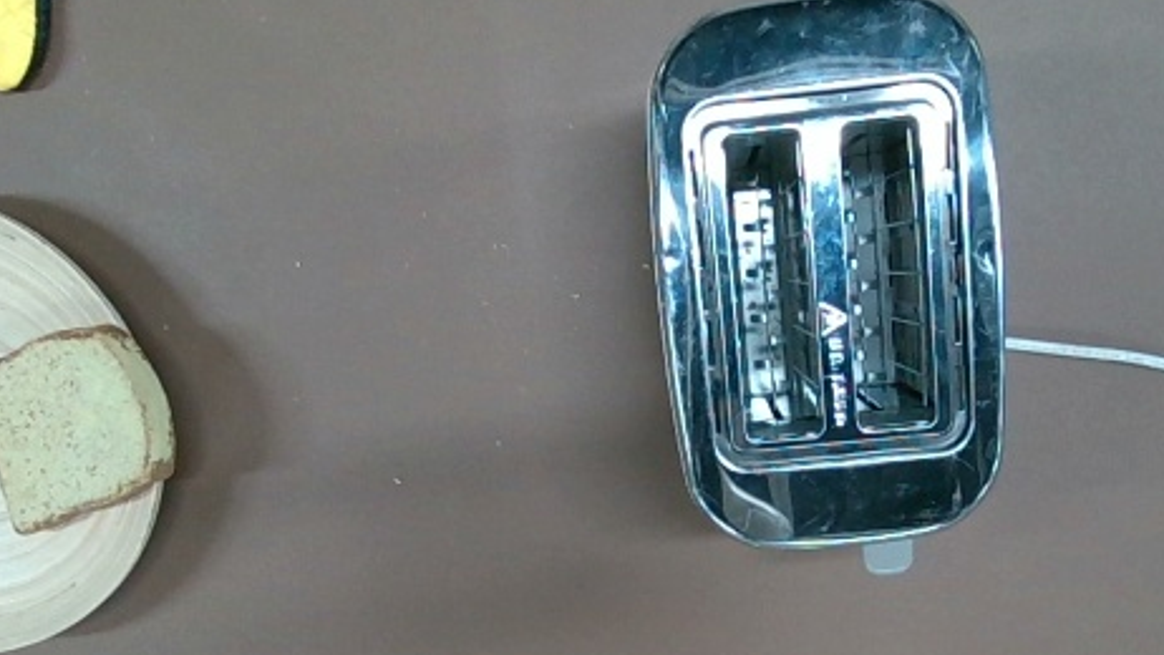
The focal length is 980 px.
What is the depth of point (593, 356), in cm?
63.4
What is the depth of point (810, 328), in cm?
45.8
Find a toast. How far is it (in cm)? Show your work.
Pixel: (71, 427)
Edges: (40, 336), (107, 508)
Size in pixels = √((107 - 40)² + (508 - 336)²) = 185 px
Actual size ≈ 11.3 cm
Distance = focal length · actual size / size in pixels = 980 · 11.3 / 185 = 59.9 cm
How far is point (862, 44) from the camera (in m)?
0.419
